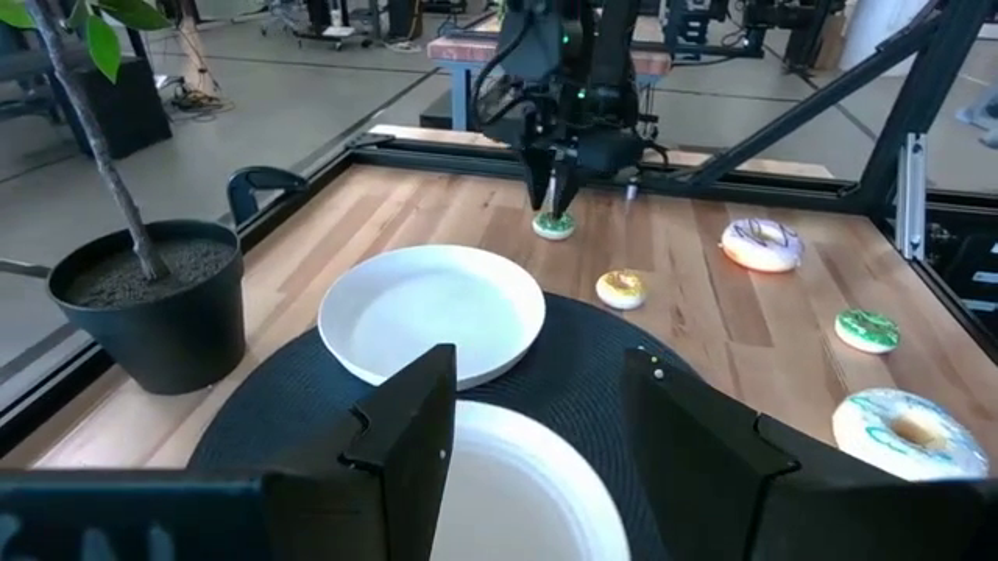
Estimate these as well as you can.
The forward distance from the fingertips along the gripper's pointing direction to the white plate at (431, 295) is 358 millimeters.
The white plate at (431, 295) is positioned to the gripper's left.
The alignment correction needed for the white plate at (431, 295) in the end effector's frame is 80 millimeters to the left and 120 millimeters down.
